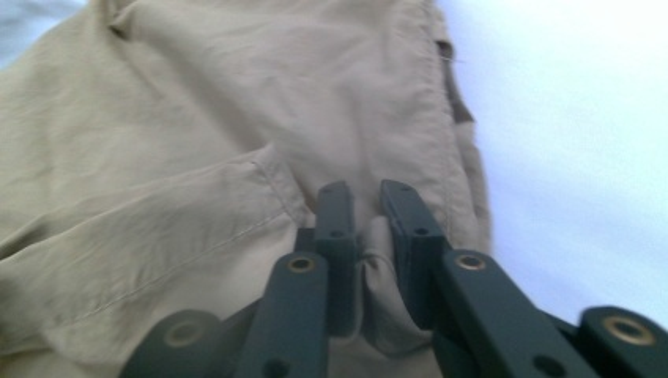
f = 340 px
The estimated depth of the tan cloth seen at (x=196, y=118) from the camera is 18.0 centimetres.
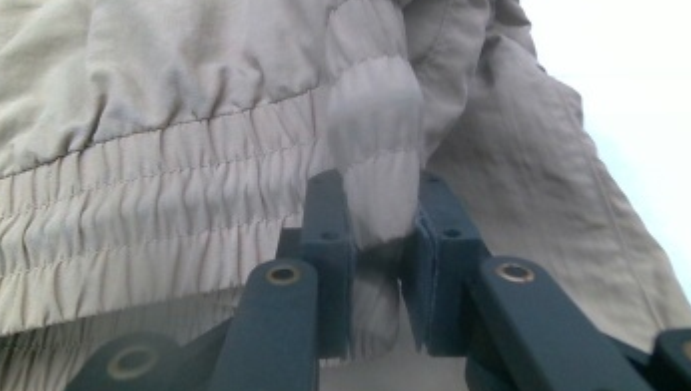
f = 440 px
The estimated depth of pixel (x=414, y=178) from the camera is 8.9 centimetres.
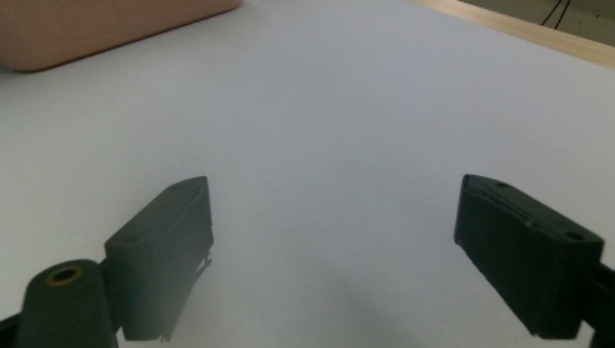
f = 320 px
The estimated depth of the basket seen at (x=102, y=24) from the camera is 29.1 centimetres.
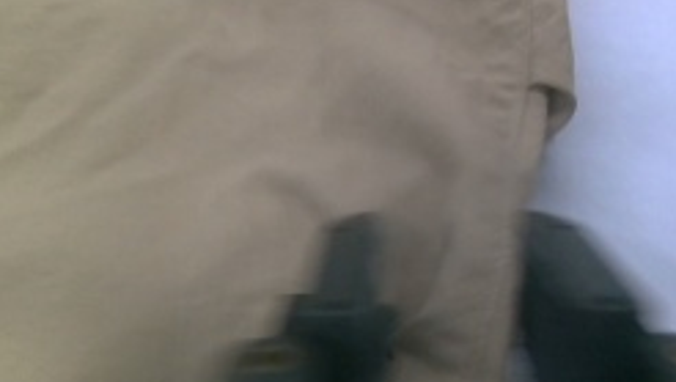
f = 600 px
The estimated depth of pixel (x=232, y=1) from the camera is 18.5 centimetres.
